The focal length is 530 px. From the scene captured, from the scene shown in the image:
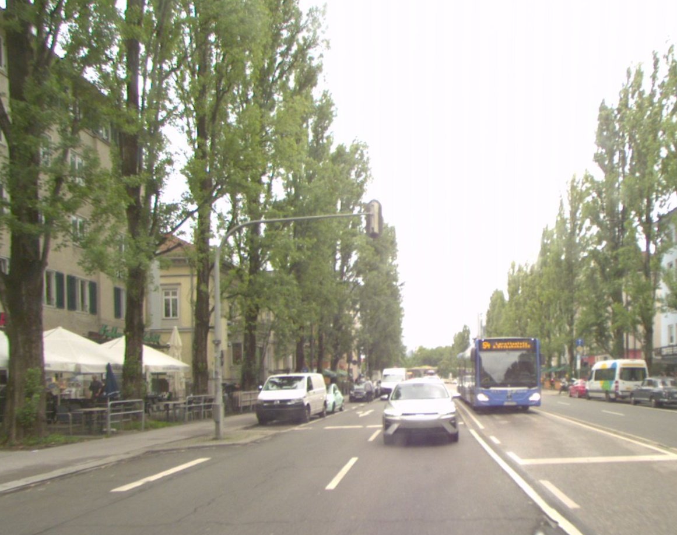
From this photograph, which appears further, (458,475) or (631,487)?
(458,475)

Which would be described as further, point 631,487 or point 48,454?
point 48,454

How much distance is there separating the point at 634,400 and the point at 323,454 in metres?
21.5

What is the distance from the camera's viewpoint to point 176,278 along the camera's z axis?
42.9m

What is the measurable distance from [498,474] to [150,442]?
10344 millimetres

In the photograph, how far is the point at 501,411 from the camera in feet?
70.0

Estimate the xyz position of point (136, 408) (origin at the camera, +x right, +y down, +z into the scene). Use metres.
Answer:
(-6.72, 4.87, 18.70)

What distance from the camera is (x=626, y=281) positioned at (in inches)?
1501

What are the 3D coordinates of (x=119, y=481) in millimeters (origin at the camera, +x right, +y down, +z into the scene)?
(-3842, 3829, 9533)

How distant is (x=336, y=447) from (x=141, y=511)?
6310mm

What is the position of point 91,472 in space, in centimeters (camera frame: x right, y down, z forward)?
(-480, 408, 1066)

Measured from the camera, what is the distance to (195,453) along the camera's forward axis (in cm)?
1275

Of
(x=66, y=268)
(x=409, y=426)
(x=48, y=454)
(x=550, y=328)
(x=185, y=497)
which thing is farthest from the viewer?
(x=550, y=328)

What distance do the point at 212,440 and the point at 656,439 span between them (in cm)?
1193

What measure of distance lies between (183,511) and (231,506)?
61 cm

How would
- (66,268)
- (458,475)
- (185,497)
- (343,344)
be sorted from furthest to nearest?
(343,344) → (66,268) → (458,475) → (185,497)

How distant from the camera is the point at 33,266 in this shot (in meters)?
14.7

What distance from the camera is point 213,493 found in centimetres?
790

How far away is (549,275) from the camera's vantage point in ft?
216

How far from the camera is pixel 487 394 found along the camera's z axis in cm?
1922

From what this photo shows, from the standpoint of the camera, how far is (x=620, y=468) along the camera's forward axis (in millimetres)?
7792

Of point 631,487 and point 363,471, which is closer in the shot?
point 631,487

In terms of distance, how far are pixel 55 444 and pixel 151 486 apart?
6.77m
